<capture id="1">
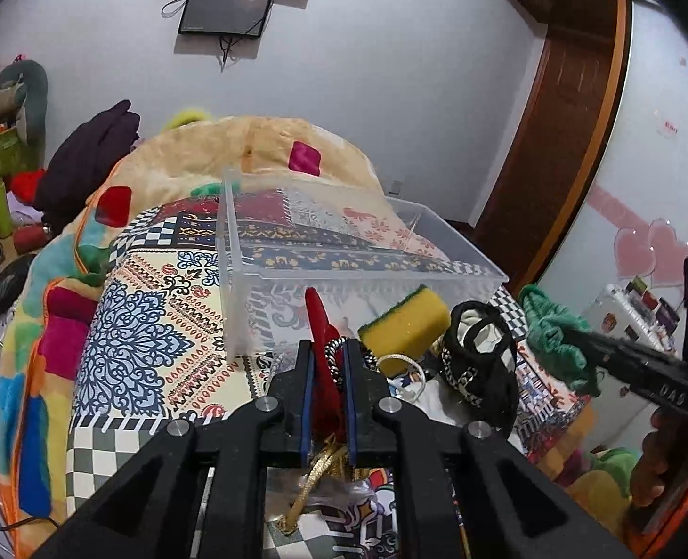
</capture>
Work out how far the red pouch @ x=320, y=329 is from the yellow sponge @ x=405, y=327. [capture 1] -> I'd say 8.9 cm.
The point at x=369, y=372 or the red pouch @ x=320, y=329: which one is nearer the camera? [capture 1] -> The nearer one is the point at x=369, y=372.
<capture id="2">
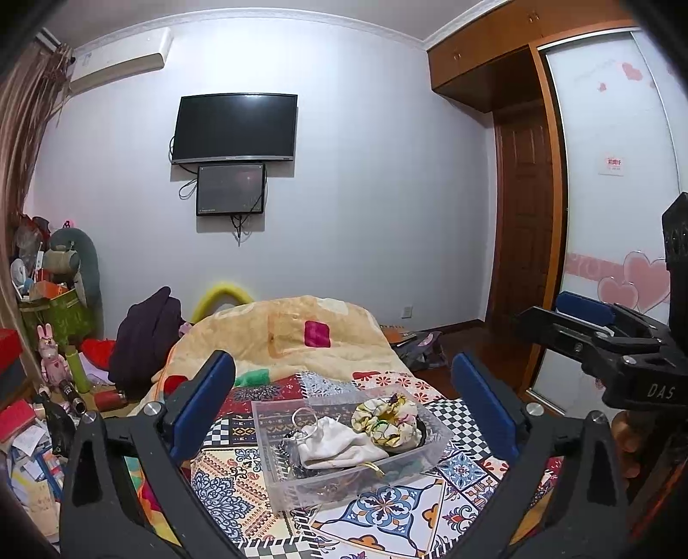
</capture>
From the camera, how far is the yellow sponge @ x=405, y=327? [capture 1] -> It's roughly 18.8 cm from the lens.
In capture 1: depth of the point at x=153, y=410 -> Close to 12.6 cm.
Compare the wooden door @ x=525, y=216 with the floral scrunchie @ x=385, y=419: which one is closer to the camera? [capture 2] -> That would be the floral scrunchie.
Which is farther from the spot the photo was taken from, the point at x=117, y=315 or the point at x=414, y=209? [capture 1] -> That would be the point at x=414, y=209.
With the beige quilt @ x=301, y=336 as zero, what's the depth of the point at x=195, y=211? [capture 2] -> Something like 53.0 cm.
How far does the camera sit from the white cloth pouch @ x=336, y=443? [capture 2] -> Somewhere near 28.9 cm.
